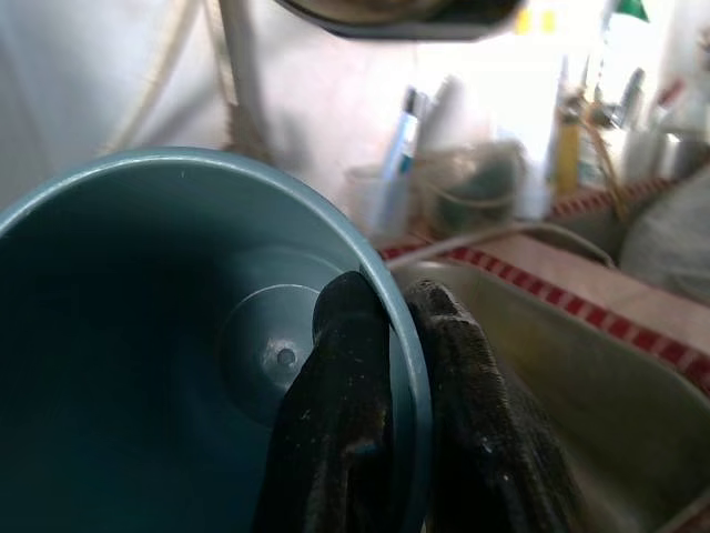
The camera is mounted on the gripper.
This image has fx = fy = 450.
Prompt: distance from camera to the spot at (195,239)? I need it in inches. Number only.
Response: 4.2

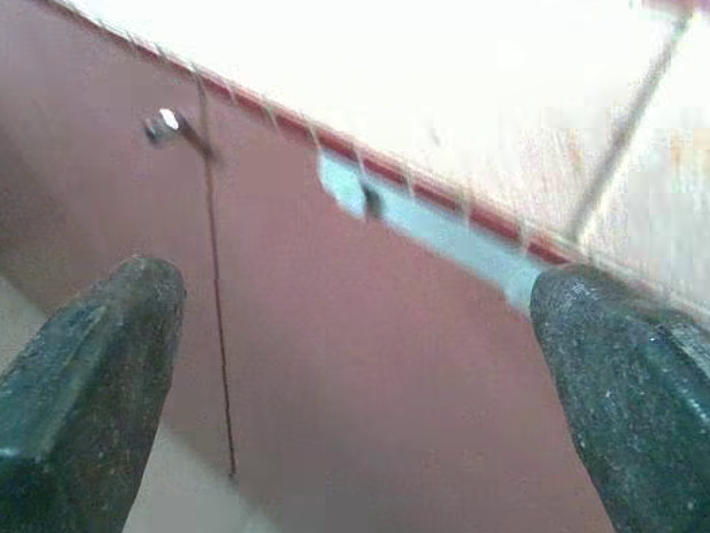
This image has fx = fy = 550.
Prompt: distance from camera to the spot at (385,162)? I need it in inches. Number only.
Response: 7.3

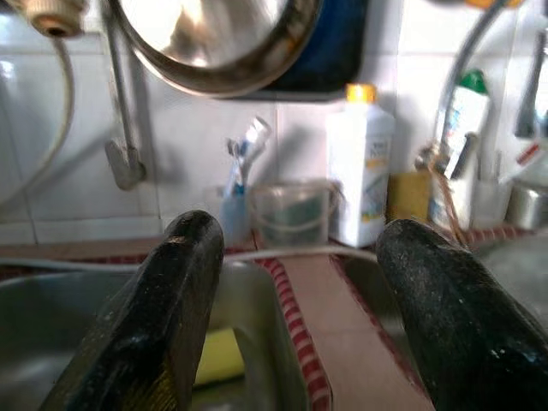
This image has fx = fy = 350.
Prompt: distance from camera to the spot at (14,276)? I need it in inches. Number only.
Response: 17.6

